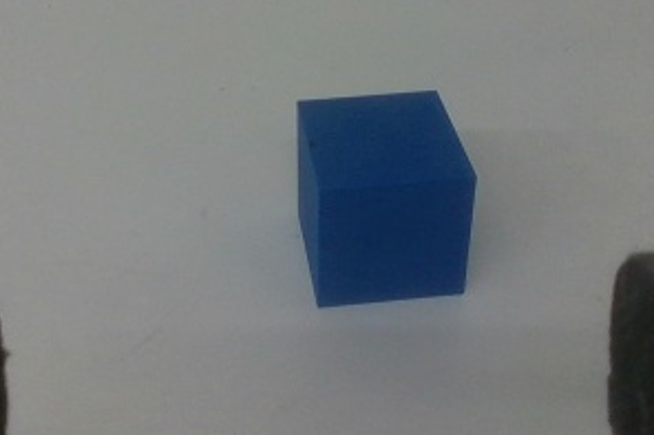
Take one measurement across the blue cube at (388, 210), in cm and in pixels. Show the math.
True size ≈ 6.9 cm
Opposite edges: (380, 95), (395, 299)
Size in the image = √((395 - 380)² + (299 - 95)²) = 205 px
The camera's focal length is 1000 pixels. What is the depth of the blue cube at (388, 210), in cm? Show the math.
Distance from the camera = focal length · true size / size in the image = 1000 · 6.9 / 205 = 33.7 cm
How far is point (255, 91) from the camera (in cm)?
45.6
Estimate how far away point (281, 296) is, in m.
0.342
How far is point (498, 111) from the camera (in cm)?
43.7
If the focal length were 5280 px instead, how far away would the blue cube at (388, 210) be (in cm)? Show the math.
Distance from the camera = focal length · true size / size in the image = 5280 · 6.9 / 205 = 177.7 cm
